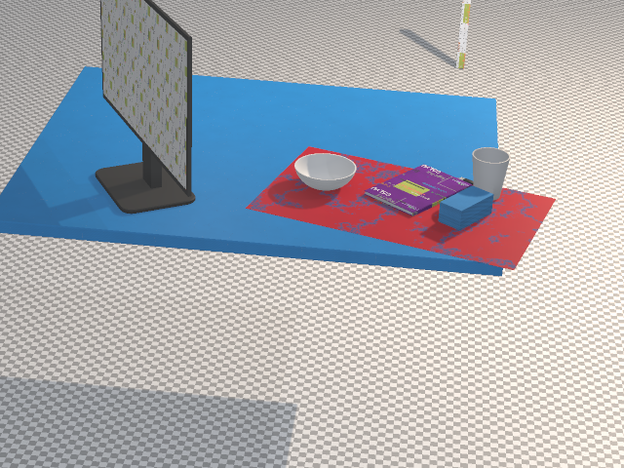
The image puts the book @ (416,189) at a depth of 10.3 ft.
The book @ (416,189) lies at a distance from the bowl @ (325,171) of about 0.7 ft.
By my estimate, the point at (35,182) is 10.2 ft from the camera.
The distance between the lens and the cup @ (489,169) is 10.1 ft.
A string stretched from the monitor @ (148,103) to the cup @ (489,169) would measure 2.5 ft.
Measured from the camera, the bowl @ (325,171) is 10.5 ft away.
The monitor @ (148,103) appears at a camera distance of 9.7 ft.
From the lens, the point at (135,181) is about 10.2 ft away.
